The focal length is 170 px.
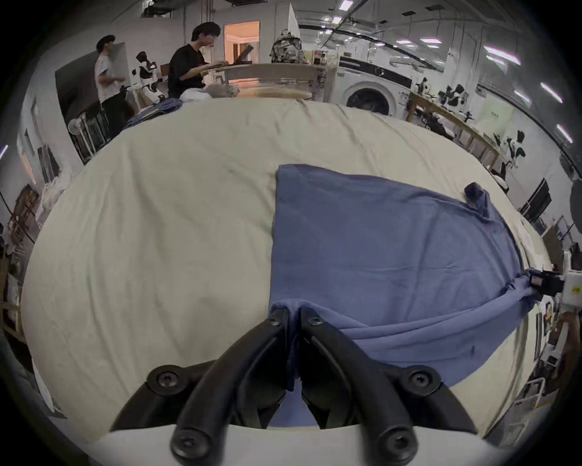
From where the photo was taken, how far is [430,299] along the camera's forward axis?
0.512 ft

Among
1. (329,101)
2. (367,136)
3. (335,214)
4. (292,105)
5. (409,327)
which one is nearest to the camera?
(409,327)

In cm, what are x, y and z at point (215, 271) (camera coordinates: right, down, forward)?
(-7.6, 3.8, 16.0)

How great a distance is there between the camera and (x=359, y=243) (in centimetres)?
19.2

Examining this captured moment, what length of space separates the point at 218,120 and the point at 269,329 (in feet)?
1.681

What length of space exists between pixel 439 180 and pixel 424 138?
1.174 feet

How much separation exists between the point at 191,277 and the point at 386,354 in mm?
212

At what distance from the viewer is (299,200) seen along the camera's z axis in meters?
0.216

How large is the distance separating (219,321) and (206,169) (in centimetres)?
22.9

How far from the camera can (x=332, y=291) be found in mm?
159

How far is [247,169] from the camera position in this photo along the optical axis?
25.3cm

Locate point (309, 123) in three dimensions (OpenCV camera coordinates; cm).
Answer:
(4.9, -28.9, 39.4)

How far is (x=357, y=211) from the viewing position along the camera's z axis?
0.215 m

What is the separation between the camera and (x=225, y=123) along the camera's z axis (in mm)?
371

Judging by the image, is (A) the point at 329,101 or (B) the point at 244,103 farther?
(A) the point at 329,101

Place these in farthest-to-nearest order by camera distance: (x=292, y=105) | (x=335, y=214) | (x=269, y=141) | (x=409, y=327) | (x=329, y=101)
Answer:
(x=329, y=101)
(x=292, y=105)
(x=269, y=141)
(x=335, y=214)
(x=409, y=327)

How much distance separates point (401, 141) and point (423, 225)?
0.351 m

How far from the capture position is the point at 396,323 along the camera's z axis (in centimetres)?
14.3

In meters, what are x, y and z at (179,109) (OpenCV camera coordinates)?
(-0.468, -0.521, 0.502)

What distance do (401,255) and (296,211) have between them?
0.477 feet

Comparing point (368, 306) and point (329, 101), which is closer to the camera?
point (368, 306)

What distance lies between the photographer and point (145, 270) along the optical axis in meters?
0.148

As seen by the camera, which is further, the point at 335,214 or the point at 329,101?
the point at 329,101
